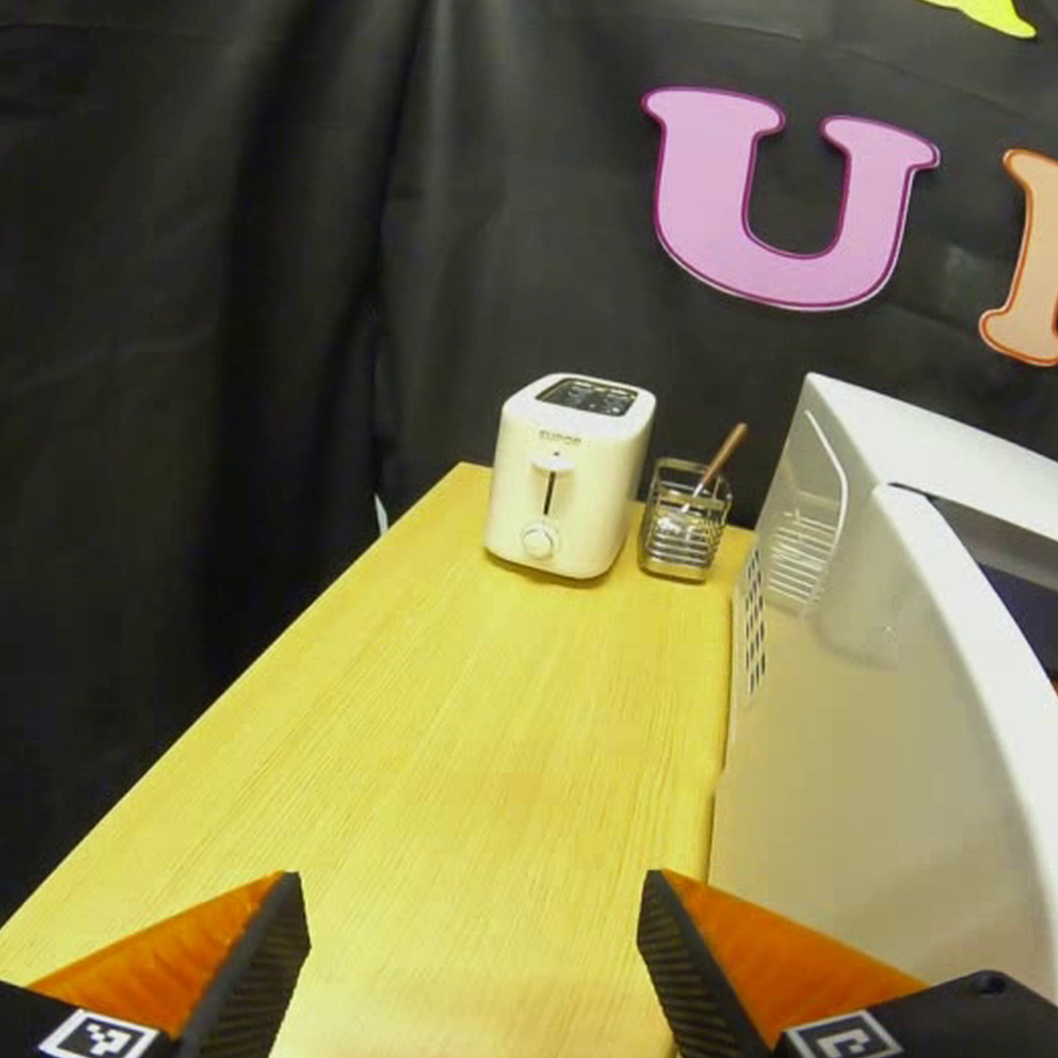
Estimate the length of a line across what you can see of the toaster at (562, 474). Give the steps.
Real size ≈ 12.7 cm
Edge pixels: (492, 459), (634, 491)
Size in pixels = √((634 − 492)² + (491 − 459)²) = 146 px
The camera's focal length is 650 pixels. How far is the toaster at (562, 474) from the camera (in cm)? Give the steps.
Depth = focal length × real size / size in pixels = 650 × 12.7 / 146 = 56.5 cm
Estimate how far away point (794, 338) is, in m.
0.603
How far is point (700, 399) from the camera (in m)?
0.699
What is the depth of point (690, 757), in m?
0.412
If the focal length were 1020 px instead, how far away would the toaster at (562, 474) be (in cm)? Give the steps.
Depth = focal length × real size / size in pixels = 1020 × 12.7 / 146 = 88.7 cm
